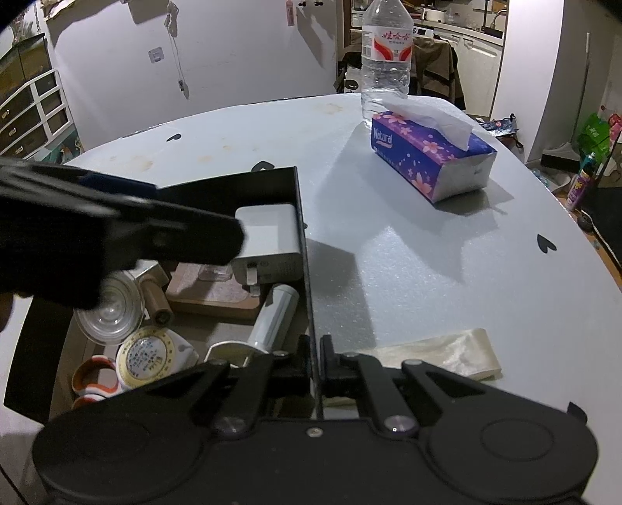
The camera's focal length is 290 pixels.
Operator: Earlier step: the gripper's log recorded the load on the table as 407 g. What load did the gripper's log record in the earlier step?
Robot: 407 g
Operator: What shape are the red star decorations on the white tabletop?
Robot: The decorations on the tabletop are black hearts, not red stars.
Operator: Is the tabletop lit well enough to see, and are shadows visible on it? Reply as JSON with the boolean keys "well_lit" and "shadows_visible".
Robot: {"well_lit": true, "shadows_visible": true}
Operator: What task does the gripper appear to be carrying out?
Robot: It seems to be picking up or putting away small items in a dark open box on a table.
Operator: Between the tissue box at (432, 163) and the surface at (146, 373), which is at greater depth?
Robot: The tissue box at (432, 163)
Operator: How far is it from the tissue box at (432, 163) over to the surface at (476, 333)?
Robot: 15.3 cm
